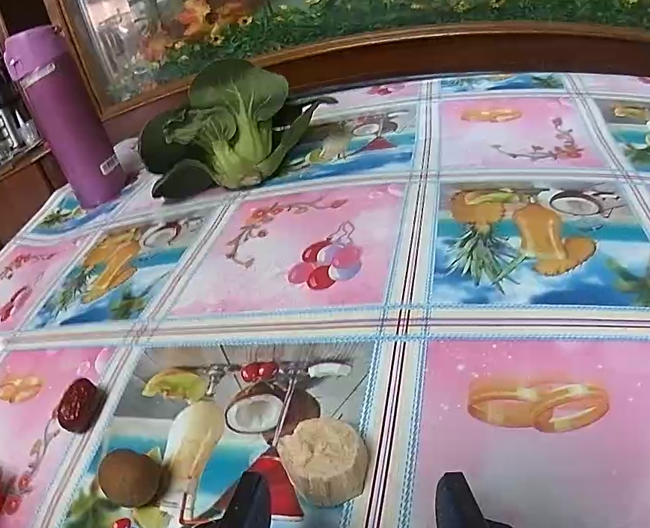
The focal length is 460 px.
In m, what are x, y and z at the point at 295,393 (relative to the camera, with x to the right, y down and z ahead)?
(-0.012, 0.051, 0.179)

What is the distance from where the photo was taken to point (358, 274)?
23.3 cm

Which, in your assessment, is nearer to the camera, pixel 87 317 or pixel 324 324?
pixel 324 324

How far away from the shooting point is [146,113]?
4.133ft

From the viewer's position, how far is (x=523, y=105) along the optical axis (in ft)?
1.217

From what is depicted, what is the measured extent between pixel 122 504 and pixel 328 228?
18.9cm

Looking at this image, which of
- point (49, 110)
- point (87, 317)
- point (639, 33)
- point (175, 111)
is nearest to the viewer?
point (87, 317)

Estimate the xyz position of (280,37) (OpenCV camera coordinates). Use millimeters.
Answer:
(-126, -625, 1153)

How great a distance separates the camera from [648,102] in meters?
0.337

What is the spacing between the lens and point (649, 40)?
866mm

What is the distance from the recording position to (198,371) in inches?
8.03

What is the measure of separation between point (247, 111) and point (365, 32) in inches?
36.41

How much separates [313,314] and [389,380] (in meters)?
0.056

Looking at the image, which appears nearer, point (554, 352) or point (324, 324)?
point (554, 352)

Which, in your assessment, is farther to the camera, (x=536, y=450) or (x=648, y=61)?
(x=648, y=61)

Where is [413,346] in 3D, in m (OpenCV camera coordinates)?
(0.036, 0.033, 0.184)

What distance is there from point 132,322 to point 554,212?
0.253 m

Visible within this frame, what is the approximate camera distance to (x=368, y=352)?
0.188m

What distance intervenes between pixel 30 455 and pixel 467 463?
0.689 ft

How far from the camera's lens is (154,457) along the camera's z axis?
0.558 feet

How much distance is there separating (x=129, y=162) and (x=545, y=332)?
52.1cm

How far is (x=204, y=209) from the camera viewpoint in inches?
13.90

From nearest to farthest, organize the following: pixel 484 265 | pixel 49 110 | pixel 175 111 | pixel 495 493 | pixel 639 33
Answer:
pixel 495 493 < pixel 484 265 < pixel 175 111 < pixel 49 110 < pixel 639 33
